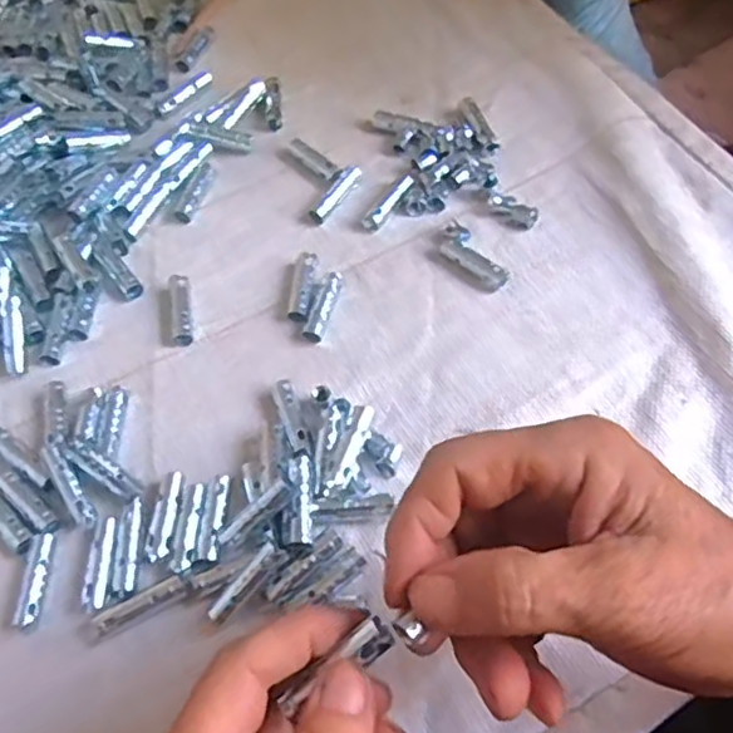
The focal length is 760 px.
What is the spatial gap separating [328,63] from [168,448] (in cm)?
28.5

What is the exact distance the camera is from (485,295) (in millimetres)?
394

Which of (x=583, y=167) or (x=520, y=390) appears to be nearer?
(x=520, y=390)

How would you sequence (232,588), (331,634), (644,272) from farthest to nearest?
(644,272) → (232,588) → (331,634)

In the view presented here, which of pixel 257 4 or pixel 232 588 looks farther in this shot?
pixel 257 4

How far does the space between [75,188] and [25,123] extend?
0.065 m

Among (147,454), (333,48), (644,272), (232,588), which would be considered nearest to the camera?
(232,588)

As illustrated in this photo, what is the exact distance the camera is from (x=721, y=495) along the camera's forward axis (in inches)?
13.19

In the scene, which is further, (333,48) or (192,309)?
(333,48)

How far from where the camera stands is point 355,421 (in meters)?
0.339

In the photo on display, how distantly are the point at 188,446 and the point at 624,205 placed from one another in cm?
26.2

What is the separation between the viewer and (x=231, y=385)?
37.3cm

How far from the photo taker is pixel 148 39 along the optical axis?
0.507 m

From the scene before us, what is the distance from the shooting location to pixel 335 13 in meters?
0.529

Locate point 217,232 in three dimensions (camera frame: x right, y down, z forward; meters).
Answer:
(-0.083, -0.075, 0.426)

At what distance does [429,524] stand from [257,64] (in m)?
0.385

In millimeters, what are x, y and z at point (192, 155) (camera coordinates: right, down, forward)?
(-102, -125, 447)

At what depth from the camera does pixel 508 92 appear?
0.470m

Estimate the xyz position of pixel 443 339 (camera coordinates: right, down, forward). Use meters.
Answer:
(0.039, -0.014, 0.381)

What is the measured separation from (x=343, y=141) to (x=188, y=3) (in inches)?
6.77

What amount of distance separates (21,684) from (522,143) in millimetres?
375

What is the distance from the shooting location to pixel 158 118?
47.4 centimetres

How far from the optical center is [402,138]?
0.452m
